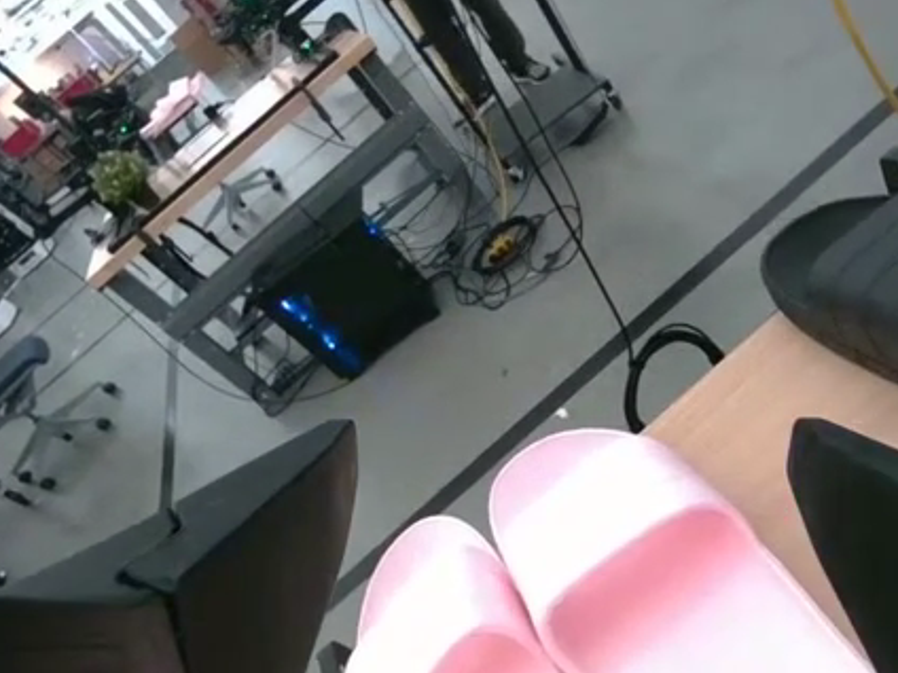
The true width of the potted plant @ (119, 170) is 17 centimetres.
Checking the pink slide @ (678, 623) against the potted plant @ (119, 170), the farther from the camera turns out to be the potted plant.
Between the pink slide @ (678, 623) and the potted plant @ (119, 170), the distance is 249 centimetres.
